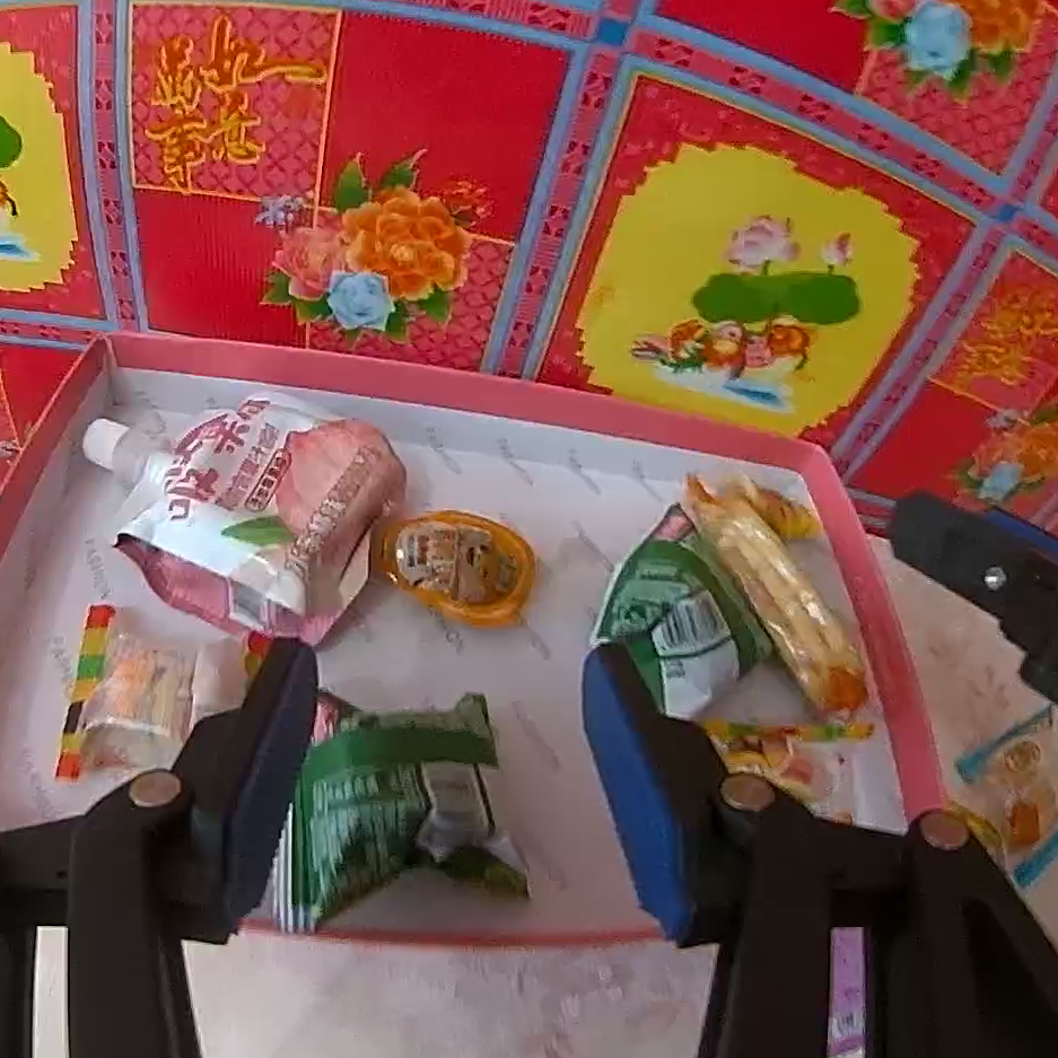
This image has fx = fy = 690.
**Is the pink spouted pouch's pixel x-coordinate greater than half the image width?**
no

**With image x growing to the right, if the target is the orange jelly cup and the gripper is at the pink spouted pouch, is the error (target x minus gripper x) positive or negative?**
positive

